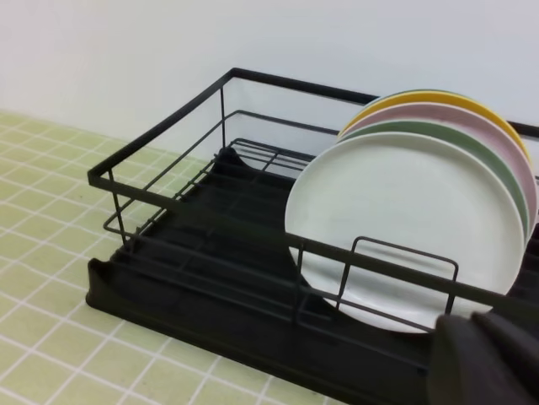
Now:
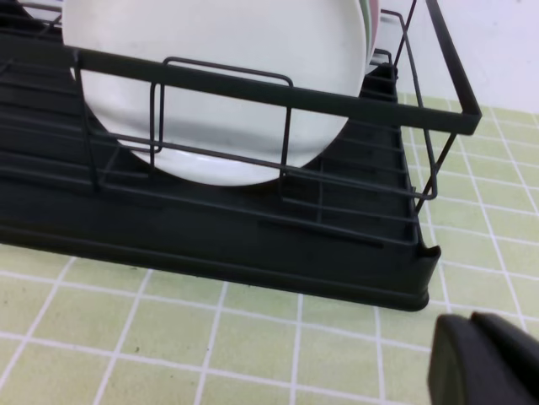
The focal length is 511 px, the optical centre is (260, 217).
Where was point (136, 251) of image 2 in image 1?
[318, 380]
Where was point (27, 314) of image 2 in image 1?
out of view
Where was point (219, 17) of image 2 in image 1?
[400, 206]
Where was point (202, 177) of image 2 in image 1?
[372, 322]
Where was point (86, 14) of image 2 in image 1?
[302, 199]
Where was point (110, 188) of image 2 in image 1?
[300, 323]
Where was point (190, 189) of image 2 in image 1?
[361, 330]
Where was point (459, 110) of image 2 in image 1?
out of view
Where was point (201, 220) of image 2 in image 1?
[369, 361]
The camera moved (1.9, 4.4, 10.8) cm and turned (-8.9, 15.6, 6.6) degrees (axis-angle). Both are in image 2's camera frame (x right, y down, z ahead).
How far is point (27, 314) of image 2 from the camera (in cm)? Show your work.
Same point in image 1: out of view, so can't triangulate
Estimated depth ≈ 28.0 cm
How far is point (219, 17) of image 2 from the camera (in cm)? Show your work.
Same point in image 1: (400, 206)
Lens distortion: small
With the camera's turn undone = (400, 206) rotated by (8.9, -15.6, -6.6) degrees = (252, 119)
Shift in y = 119 - 17 = 102 px
Pixels from centre = 119 - 217 = -98 px
Depth = (focal length × move down - pixels from centre × move ahead) / shift = (511 × 4.4 - (-98) × 10.8) / 102 = (2248.4 - (-1058.4)) / 102 = 3306.8 / 102 = 32.4 cm
